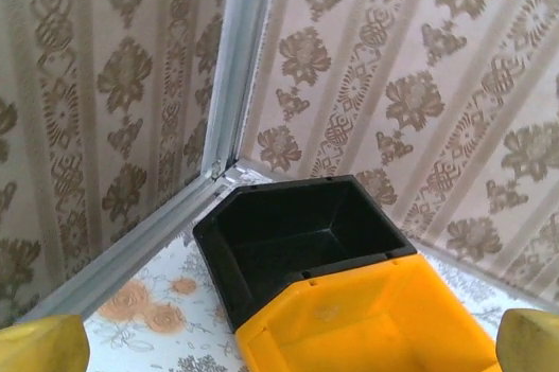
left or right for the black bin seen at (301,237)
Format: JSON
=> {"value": "right"}
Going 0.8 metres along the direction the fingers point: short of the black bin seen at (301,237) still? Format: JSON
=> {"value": false}
